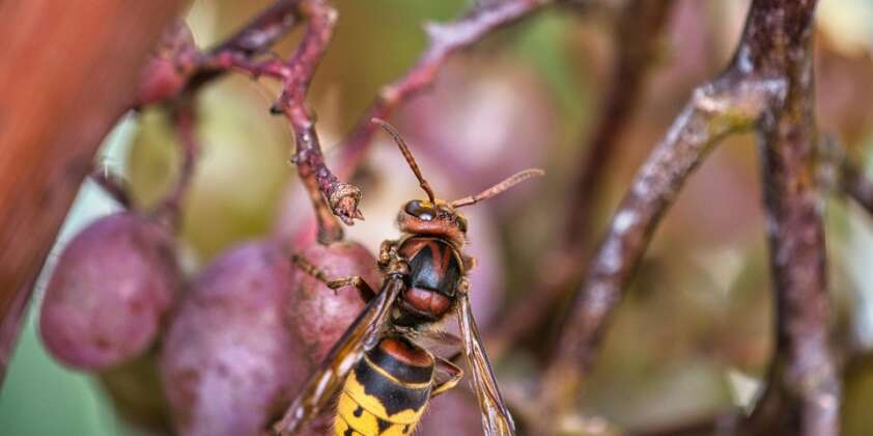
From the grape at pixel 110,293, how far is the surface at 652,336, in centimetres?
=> Around 6.1 centimeters.
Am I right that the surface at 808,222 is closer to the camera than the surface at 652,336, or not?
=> Yep.
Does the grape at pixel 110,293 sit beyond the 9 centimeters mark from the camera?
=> Yep.
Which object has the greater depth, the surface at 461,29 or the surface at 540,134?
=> The surface at 540,134.
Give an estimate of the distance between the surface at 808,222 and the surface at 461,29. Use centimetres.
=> Around 3.5 centimeters.
